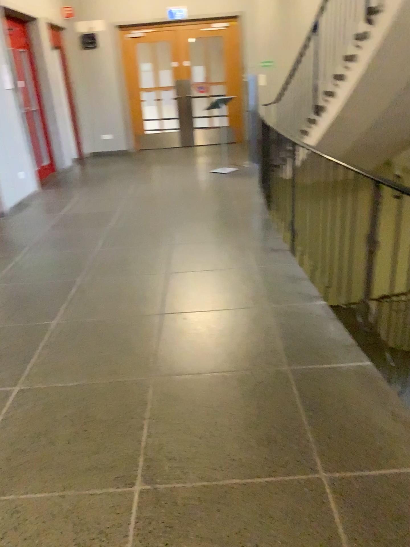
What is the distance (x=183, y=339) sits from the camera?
261 centimetres

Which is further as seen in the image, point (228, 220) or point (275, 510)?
point (228, 220)

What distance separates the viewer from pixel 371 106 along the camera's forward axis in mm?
4461

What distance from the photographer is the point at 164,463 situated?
1776 mm

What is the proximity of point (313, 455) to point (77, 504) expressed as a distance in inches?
35.5

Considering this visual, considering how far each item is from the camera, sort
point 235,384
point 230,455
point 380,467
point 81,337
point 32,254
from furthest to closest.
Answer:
point 32,254
point 81,337
point 235,384
point 230,455
point 380,467

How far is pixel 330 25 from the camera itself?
164 inches

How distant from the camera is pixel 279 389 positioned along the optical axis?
2.14 m

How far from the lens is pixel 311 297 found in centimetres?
296

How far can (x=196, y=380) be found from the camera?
225 cm

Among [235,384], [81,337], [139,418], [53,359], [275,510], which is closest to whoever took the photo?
[275,510]

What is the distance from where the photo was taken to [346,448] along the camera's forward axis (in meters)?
1.77

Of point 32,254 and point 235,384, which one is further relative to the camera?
point 32,254

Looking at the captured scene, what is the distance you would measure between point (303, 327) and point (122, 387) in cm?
108

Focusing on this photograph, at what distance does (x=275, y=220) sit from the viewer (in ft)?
14.1

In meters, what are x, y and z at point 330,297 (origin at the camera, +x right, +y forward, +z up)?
(0.70, 2.51, -0.16)

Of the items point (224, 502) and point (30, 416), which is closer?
point (224, 502)

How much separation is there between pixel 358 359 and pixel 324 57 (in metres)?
3.39

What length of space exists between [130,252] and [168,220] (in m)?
0.89

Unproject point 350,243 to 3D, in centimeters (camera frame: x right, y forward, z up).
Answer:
(74, 228, 12)

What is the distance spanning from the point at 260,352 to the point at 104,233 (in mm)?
2605

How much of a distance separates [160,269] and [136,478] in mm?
2038

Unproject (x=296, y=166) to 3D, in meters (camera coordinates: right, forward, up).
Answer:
(0.65, 3.18, 0.71)
